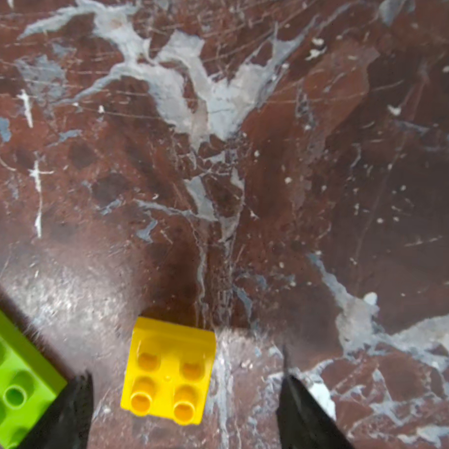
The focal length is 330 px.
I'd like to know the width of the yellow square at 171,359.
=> 3 centimetres
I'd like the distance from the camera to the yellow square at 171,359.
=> 12 centimetres
